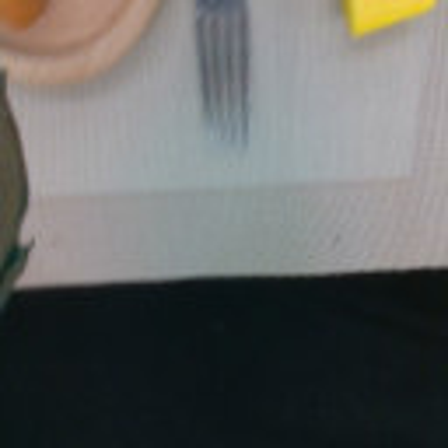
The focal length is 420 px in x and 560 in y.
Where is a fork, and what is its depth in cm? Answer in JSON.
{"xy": [222, 71], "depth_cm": 22.8}
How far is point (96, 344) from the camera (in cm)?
29.4
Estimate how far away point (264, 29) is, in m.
0.220
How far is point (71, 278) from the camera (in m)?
0.273
